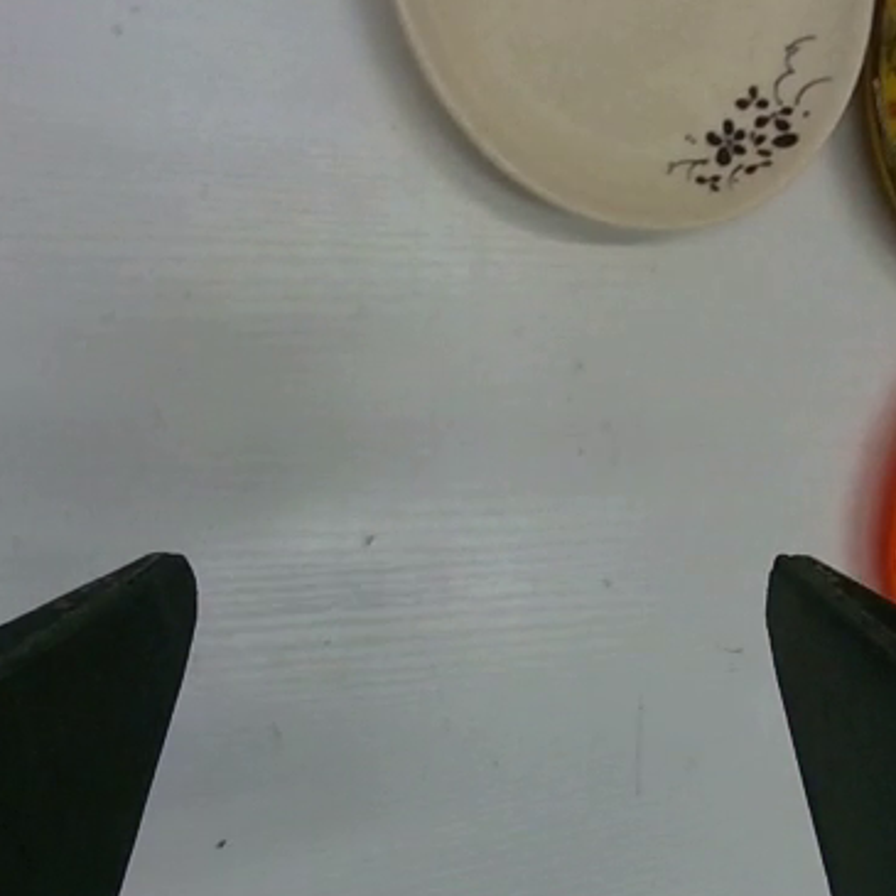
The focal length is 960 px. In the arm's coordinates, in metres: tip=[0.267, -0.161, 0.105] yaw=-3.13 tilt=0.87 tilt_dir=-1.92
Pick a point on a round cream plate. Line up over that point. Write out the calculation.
Round cream plate: pixel (641, 38)
Spot straight below the gripper: (329, 498)
Error right in the picture ~ 0.090 m
Error up in the picture ~ 0.128 m
Picture right, in the arm's axes = (cos(yaw), sin(yaw)) = (cos(-3.13), sin(-3.13)) = (-1.000, -0.012)
Picture up, in the arm's axes = (-sin(yaw), cos(yaw)) = (0.012, -1.000)
Move = error right * picture right + error up * picture up = 0.090 * (-1.000, -0.012) + 0.128 * (0.012, -1.000) = (-0.088, -0.129) m
Target = tip + move = (0.267, -0.161) + (-0.088, -0.129) = (0.179, -0.290) m
Distance to move = sqrt((-0.088)**2 + (-0.129)**2) = 0.156 m
Lined up to begin with (within 0.02 m)? 0.156 >= 0.02, so no
